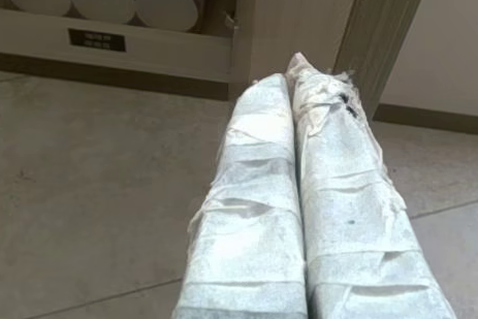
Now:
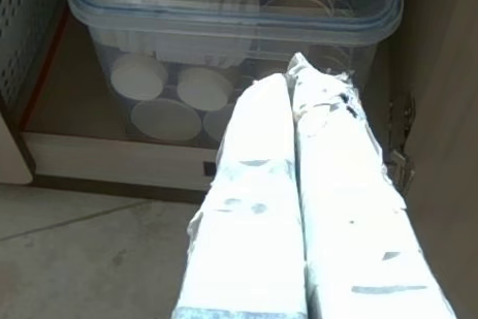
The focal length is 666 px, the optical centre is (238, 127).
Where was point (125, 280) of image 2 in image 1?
out of view
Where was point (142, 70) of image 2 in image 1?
out of view
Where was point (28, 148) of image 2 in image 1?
out of view
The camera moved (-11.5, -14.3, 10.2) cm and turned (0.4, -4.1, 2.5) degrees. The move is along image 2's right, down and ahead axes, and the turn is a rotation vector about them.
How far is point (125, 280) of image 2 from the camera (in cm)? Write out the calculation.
In image 1: out of view, so can't triangulate
Depth ≈ 75.6 cm
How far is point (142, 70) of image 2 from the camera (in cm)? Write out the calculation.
In image 1: out of view, so can't triangulate
Depth ≈ 66.2 cm
